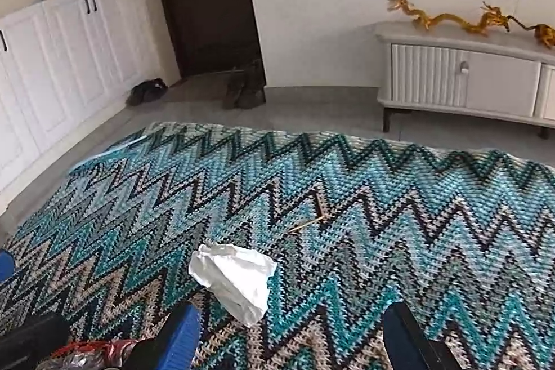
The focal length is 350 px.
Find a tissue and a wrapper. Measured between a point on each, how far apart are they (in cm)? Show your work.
Tissue: at (237, 278), depth: about 20.0 cm
Wrapper: at (82, 357), depth: about 17.8 cm
Offset in the image plane: about 11.3 cm
Depth offset = 20.0 - 17.8 = 2.2 cm
Total distance = sqrt(offset in the image plane^2 + depth offset^2) = sqrt(11.3^2 + 2.2^2) = 11.5 cm
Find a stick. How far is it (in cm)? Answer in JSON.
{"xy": [310, 222], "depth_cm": 28.5}
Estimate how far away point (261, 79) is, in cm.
178.0
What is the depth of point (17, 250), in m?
0.306
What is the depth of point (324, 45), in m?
1.452
